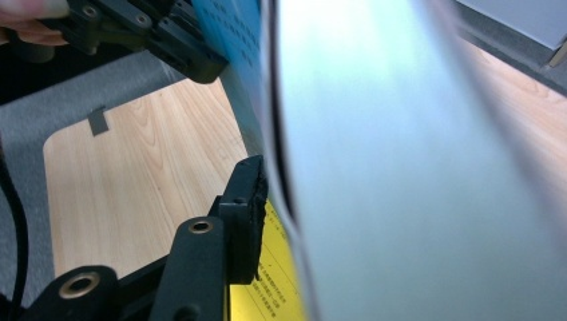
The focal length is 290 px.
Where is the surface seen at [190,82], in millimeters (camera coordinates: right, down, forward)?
(-135, -114, 426)

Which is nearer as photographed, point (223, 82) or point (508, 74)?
point (223, 82)

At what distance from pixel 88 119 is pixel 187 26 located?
1.033ft

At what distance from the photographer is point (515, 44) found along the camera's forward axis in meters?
1.284

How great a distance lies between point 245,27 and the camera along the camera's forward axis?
0.396 ft

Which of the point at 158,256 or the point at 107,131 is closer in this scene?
the point at 158,256

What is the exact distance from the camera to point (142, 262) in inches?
10.97

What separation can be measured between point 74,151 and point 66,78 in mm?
1248

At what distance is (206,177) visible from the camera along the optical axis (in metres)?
0.330

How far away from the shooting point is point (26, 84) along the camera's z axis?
1.260 meters

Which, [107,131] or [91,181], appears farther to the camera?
[107,131]

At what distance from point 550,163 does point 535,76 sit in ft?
4.004

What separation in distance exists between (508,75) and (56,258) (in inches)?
22.71

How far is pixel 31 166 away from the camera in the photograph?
1.130 m

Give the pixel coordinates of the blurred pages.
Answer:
(401, 166)

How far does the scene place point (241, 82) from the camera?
162mm

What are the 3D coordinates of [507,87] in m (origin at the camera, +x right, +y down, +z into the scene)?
(0.291, -0.094, 0.373)

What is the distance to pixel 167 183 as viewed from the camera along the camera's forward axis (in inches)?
12.91
